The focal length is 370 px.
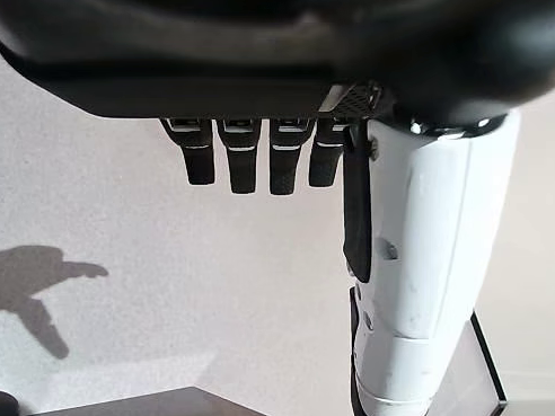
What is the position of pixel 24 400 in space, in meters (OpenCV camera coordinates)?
(-0.347, 0.264, 0.482)

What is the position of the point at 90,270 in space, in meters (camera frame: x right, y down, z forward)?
(-0.313, 0.105, 0.600)

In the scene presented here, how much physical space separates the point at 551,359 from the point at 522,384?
0.538 feet

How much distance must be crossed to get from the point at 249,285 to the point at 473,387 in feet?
3.674

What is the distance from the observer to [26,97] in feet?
2.052

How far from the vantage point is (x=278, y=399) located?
76.9 centimetres

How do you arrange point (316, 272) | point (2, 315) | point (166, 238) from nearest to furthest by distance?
point (2, 315) < point (166, 238) < point (316, 272)

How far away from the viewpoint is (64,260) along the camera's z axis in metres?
0.578

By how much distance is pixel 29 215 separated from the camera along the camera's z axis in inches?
22.23

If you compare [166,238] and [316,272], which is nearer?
[166,238]

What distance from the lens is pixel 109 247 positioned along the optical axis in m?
0.636

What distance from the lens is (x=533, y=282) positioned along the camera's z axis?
1.406 metres

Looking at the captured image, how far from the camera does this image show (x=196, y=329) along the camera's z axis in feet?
2.284

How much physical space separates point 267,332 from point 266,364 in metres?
0.068

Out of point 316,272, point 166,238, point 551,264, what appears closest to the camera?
point 166,238

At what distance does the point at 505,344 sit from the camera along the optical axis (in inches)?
59.03

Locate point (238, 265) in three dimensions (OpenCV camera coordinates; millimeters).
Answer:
(-89, 132, 819)

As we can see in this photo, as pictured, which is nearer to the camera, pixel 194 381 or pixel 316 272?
pixel 194 381

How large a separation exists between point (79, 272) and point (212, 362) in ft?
0.978

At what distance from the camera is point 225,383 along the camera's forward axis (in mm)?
696

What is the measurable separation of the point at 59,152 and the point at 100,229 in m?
0.151

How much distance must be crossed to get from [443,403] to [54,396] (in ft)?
3.912

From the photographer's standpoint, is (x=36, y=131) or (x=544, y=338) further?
(x=544, y=338)
